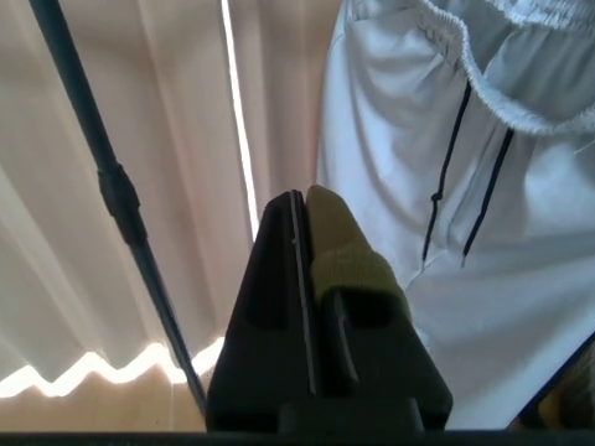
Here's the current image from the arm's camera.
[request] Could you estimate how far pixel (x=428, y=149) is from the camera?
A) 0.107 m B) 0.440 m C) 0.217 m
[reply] B
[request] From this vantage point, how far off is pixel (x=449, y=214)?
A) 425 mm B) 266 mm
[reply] A
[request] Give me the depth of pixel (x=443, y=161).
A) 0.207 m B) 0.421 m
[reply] B
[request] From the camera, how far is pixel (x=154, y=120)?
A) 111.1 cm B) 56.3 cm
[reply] B
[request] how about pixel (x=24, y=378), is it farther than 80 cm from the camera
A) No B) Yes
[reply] B
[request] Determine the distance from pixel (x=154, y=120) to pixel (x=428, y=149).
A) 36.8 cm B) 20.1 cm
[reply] A
